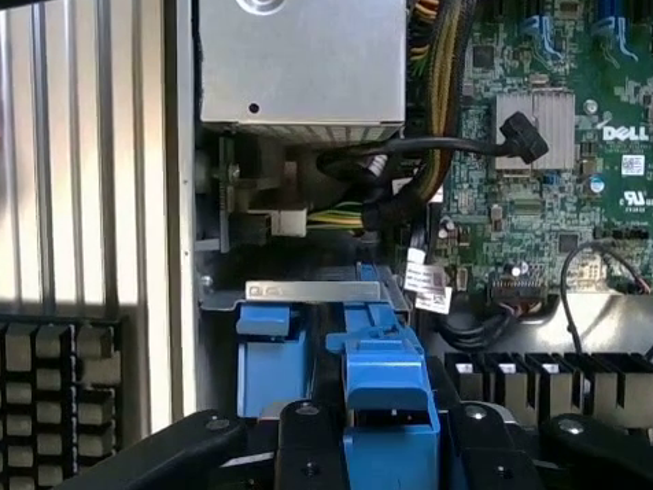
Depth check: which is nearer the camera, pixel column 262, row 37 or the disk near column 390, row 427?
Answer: disk near column 390, row 427
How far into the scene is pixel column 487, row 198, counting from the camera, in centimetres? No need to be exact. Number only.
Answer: 31
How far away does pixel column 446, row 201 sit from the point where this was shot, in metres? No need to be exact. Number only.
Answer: 0.31
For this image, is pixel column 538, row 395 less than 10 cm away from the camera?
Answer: no
